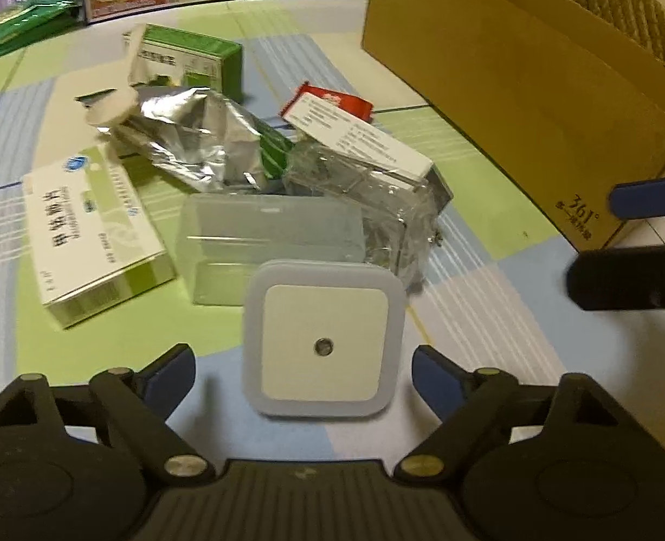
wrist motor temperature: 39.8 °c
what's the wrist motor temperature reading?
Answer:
39.8 °c
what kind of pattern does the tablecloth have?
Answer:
plaid with pastel patches and stripes
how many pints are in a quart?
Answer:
2 pints
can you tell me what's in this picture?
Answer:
a robot gripper's open jaws are around a white rounded-square device on a patterned tablecloth, with small boxes, crumpled foil, clear plastic and a brown cardboard box nearby.
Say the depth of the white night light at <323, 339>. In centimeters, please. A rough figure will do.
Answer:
16
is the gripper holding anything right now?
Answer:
no, its jaws look open and empty
